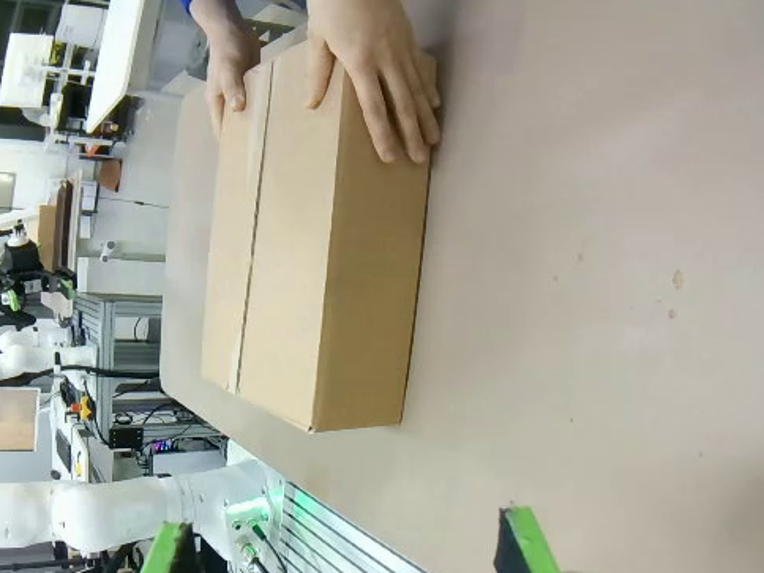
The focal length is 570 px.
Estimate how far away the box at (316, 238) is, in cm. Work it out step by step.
True span ≈ 30.8 cm
Edge pixels: (298, 427), (334, 69)
Span in the image = √((334 − 298)² + (427 − 69)²) = 360 px
Depth = focal length × true span ÷ span in the image = 570 × 30.8 ÷ 360 = 48.8 cm
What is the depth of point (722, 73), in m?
0.267
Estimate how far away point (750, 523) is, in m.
0.269
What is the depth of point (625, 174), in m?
0.337
